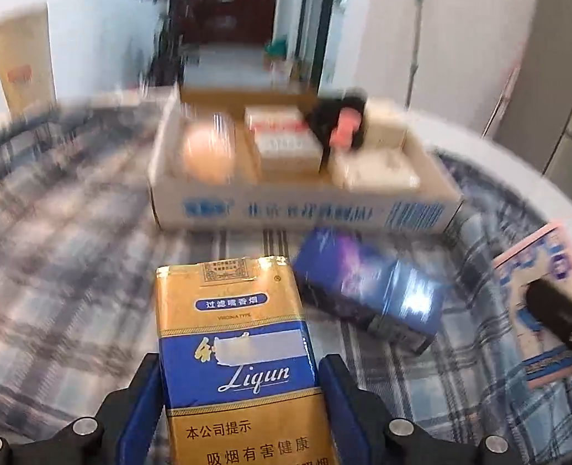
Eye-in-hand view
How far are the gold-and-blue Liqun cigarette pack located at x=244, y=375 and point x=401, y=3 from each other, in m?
1.60 meters.
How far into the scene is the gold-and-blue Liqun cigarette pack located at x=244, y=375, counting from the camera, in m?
0.10 meters.
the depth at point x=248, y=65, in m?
3.06 meters.
